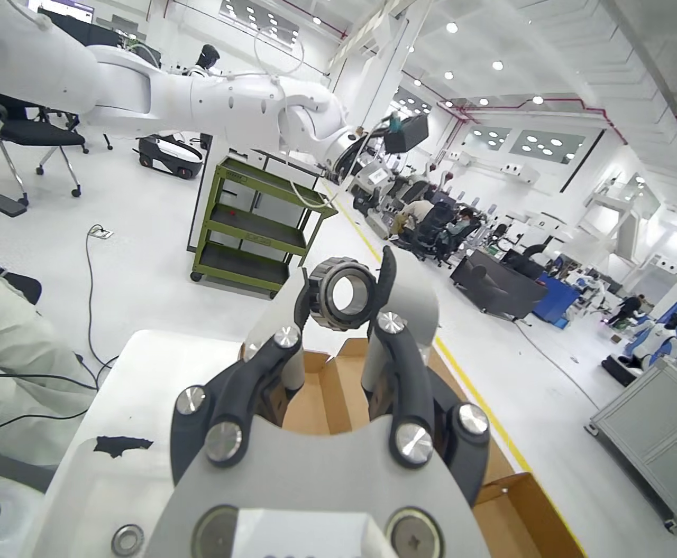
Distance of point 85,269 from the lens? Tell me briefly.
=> Roughly 1.31 metres.
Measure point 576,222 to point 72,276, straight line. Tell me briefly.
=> Straight line: 7.84 metres.
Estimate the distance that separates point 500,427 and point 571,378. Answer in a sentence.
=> That's roughly 1.81 metres.
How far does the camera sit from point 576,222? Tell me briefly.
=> Close to 5.14 metres.
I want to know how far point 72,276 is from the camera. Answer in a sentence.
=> The depth is 1.24 metres.
